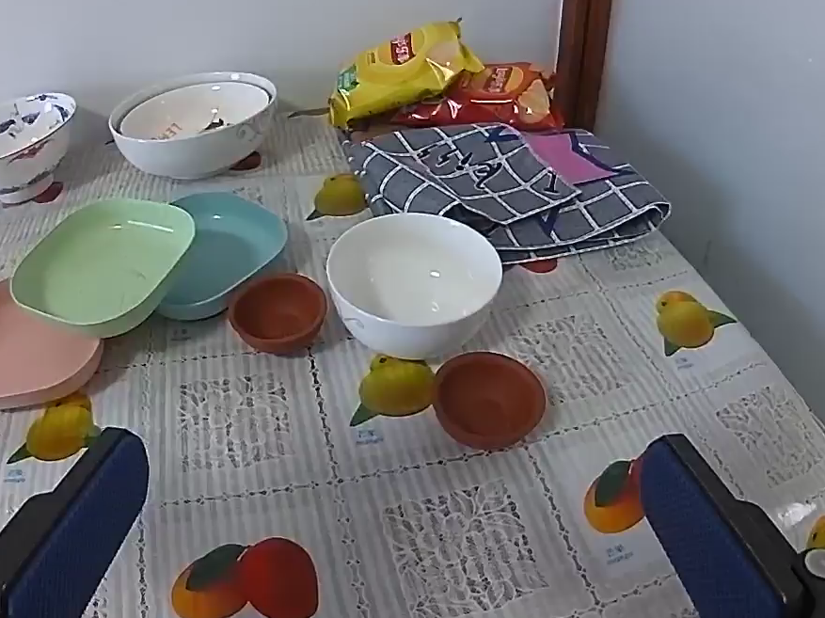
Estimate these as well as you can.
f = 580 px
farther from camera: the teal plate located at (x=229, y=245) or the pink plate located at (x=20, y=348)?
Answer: The teal plate sits farther back.
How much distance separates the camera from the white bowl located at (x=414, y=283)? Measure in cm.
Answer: Approximately 45.1 cm.
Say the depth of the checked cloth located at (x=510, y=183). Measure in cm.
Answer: Close to 54.4 cm.
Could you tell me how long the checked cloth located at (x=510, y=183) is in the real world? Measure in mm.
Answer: 280 mm.
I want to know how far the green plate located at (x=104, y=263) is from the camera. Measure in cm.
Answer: I'd estimate 43.4 cm.
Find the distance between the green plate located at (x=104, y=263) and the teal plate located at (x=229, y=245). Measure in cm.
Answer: It comes to 11.5 cm.
